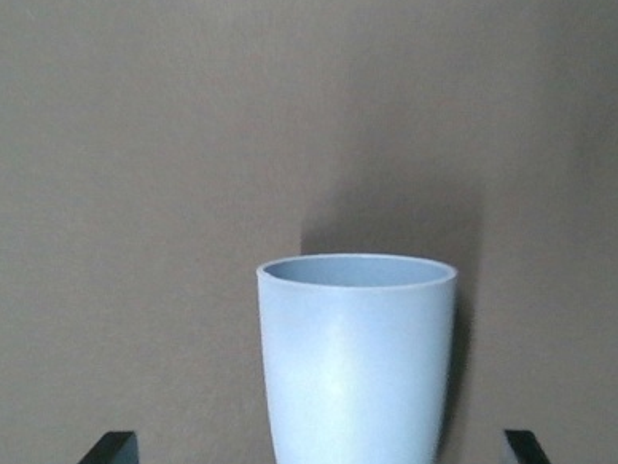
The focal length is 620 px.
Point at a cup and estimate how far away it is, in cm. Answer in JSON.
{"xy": [355, 327], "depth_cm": 20.5}
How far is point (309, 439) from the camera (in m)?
0.221
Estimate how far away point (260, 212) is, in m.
0.281
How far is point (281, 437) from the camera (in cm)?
23.5
